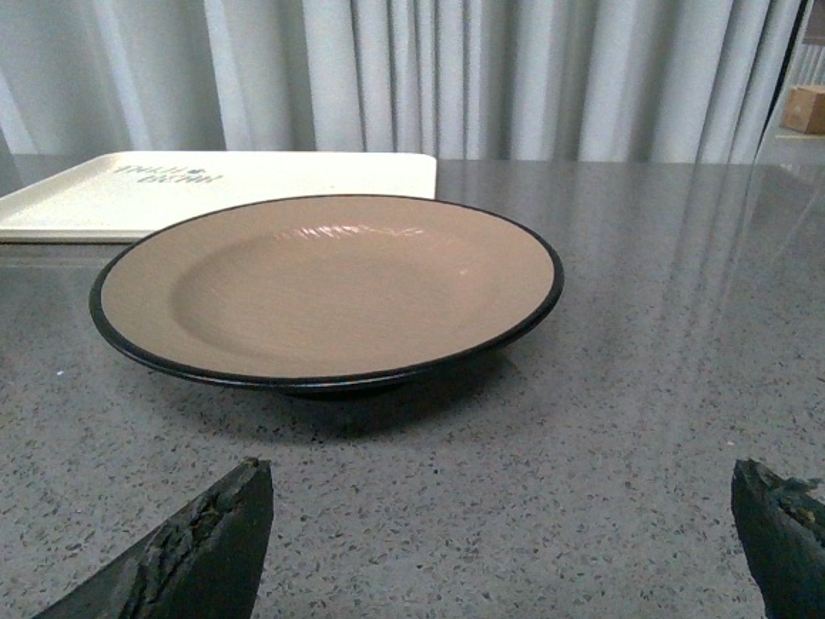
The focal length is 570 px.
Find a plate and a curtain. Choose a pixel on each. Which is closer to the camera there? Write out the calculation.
Plate: at (329, 278), depth ≈ 33.1 cm
Curtain: at (456, 72), depth ≈ 64.6 cm
Comparison: 33.1 < 64.6
Closer: plate
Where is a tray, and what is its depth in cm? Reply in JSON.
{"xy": [201, 193], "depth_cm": 55.7}
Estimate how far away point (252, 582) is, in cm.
9.3
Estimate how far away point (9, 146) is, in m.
0.713
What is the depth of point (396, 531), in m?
0.196
